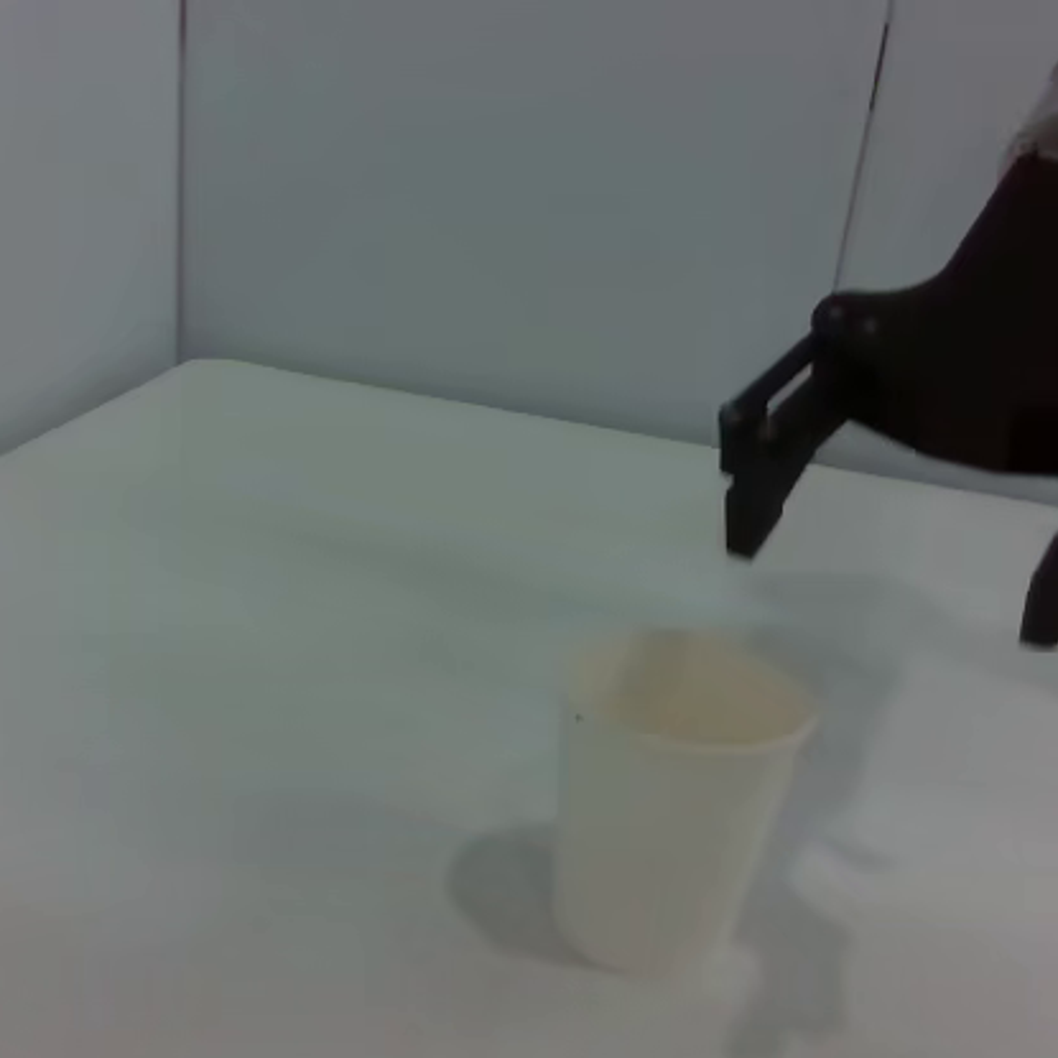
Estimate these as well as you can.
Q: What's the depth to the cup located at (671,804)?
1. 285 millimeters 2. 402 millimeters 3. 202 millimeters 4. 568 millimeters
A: 2
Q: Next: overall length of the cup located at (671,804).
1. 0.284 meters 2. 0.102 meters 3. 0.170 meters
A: 2
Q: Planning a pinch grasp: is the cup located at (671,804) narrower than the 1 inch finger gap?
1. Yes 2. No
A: 2
